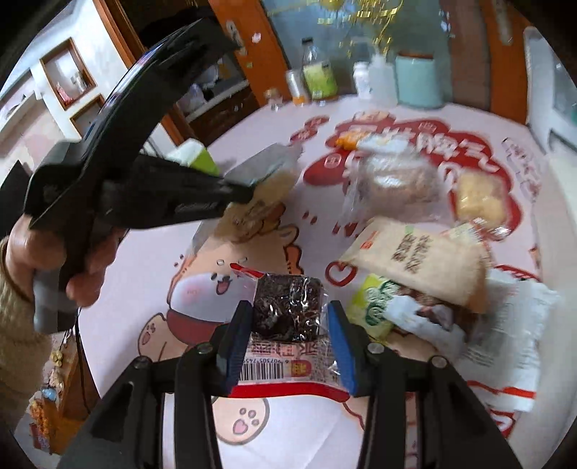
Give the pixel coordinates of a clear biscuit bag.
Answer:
[393,180]

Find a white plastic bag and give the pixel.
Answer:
(505, 325)

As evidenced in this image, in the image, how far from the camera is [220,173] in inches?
16.33

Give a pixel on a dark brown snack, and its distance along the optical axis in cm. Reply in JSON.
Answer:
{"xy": [289, 307], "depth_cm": 11.0}

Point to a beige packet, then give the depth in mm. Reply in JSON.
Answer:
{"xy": [415, 256], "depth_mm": 153}

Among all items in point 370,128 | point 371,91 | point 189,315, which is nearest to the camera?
point 189,315

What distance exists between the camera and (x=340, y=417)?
0.423 ft

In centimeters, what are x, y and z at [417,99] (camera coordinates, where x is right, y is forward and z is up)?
(28.6, 34.5, 33.3)

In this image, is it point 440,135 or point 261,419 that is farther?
point 440,135

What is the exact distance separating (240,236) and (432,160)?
0.976 ft

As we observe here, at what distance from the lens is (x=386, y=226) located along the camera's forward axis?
181 millimetres

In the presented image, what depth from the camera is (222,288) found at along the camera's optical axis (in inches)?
9.41

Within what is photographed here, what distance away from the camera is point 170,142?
1.092m

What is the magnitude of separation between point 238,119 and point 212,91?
0.310 m

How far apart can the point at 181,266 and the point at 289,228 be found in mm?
162

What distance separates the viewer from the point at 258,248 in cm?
25.7

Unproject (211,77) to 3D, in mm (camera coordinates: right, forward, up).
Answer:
(-576, 1197, 1266)

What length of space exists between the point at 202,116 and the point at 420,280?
1.500m

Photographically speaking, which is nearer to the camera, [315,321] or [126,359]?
[315,321]

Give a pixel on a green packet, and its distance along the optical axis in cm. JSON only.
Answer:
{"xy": [375, 303], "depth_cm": 15.8}

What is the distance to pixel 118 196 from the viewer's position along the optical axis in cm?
7.3

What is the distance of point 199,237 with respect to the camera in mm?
203

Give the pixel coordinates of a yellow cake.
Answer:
[480,202]
